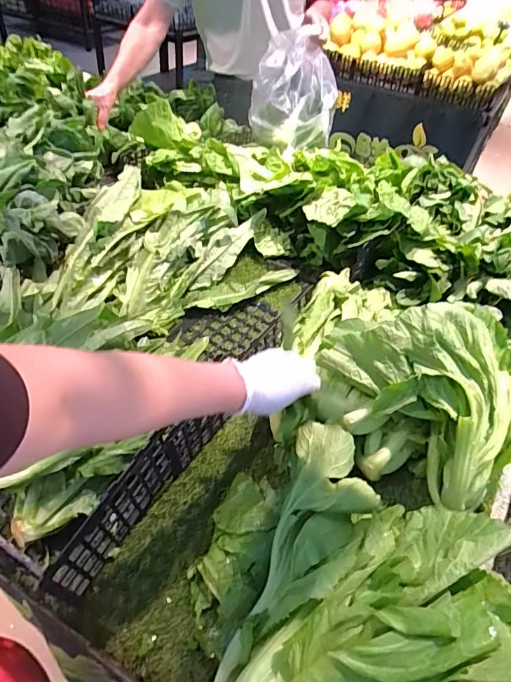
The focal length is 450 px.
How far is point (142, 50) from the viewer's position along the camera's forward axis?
1175mm

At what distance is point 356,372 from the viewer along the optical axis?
1.974 feet

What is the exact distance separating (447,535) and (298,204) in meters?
0.657

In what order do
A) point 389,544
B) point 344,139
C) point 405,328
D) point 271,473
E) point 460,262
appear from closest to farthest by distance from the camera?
point 389,544
point 405,328
point 271,473
point 460,262
point 344,139

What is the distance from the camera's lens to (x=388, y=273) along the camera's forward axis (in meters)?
0.888

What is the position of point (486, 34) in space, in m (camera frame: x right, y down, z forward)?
(1.123, -1.489, 2.214)

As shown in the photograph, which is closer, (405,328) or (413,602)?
(413,602)

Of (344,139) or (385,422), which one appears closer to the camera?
(385,422)

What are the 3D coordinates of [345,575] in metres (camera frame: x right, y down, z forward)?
(0.094, 0.243, 0.463)

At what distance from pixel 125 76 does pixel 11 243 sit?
83.6cm

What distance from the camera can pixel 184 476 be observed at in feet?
2.142

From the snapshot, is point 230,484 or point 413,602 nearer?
point 413,602

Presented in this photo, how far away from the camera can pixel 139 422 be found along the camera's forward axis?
15.63 inches

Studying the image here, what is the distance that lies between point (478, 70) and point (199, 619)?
2333 millimetres

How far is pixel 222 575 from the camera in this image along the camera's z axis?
1.772 feet

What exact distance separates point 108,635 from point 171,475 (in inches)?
7.97

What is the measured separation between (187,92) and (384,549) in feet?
4.197

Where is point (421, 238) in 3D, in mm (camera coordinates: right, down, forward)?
(333, -204, 904)

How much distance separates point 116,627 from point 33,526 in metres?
0.159

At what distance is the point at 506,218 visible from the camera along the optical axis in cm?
102.5

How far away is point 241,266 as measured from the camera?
91.6 cm

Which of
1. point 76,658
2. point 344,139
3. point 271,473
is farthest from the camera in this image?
point 344,139

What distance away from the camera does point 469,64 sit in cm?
200.6
